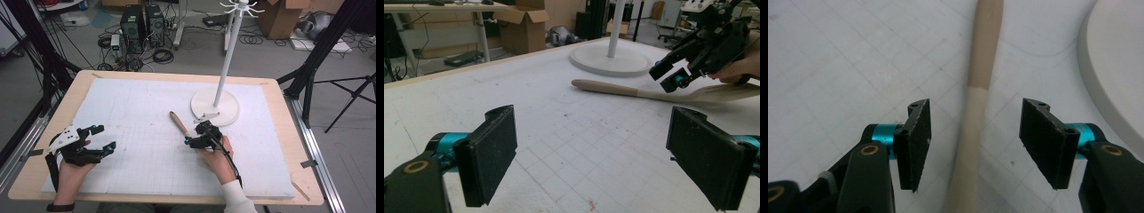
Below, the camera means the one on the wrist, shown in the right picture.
Q: Distance from camera: which is greater, the spot at pixel (x=950, y=41) or the shaft at pixel (x=977, y=80)?
A: spot at pixel (x=950, y=41)
Q: How far away from the viewer does the spot at pixel (x=1054, y=21) sit (centimeters)? Roughly is fine.
A: 17
Q: Of the two, the spot at pixel (x=979, y=98) and the spot at pixel (x=993, y=187), which one is farther back?
A: spot at pixel (x=979, y=98)
Q: How far off is the spot at pixel (x=1015, y=124) from whoever took this picture (centimeters)? Roughly is fine.
A: 13
